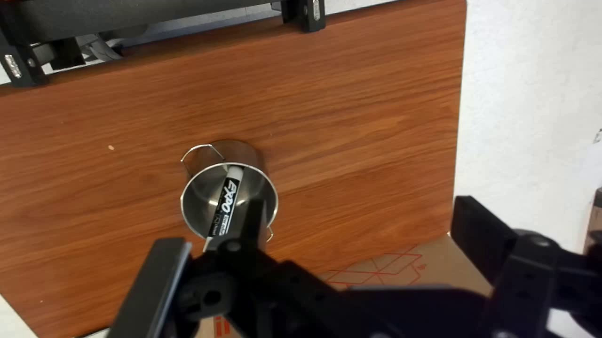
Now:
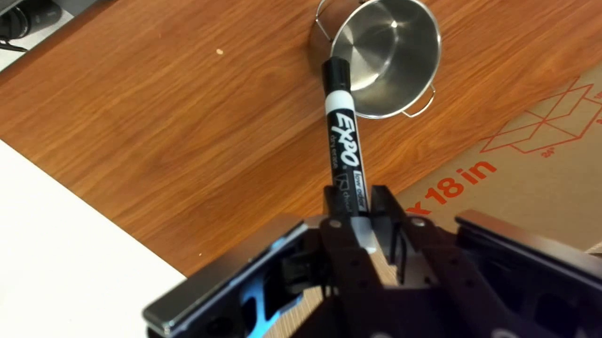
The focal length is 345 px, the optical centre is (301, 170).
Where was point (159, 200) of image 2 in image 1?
[15, 245]
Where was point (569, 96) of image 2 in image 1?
[402, 259]
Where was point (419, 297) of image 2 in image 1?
on the gripper
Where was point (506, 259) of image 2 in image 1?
on the gripper
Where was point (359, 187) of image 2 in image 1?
moved
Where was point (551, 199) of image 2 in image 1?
out of view
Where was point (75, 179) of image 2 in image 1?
out of view
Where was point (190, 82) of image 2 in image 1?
[77, 162]
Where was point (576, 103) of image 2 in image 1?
[404, 266]
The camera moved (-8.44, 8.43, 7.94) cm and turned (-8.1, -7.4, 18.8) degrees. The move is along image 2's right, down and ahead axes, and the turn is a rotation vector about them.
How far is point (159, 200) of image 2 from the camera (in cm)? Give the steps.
Same point in image 1: (15, 245)
Lens distortion: small
Corrected for the turn = (15, 245) rotated by (8.1, 7.4, -18.8) degrees = (117, 262)
Disparity in y = 262 − 200 = 62 px
Pixels from centre = 262 − 170 = 92 px
Depth = (focal length × move down − pixels from centre × move ahead) / disparity = (345 × 8.43 − 92 × 7.94) / 62 = (2908.35 − 730.48) / 62 = 2177.87 / 62 = 35.1 cm
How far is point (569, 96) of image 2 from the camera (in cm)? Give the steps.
Same point in image 1: (402, 259)
Lens distortion: small
Corrected for the turn = (402, 259) rotated by (8.1, 7.4, -18.8) degrees = (466, 167)
Disparity in x = 466 − 569 = -103 px
Pixels from centre = 466 − 301 = 165 px
Depth = (focal length × move right − pixels from centre × move ahead) / disparity = (345 × (-8.44) − 165 × 7.94) / (-103) = (-2911.8 − 1310.1) / (-103) = -4221.9 / (-103) = 41.0 cm
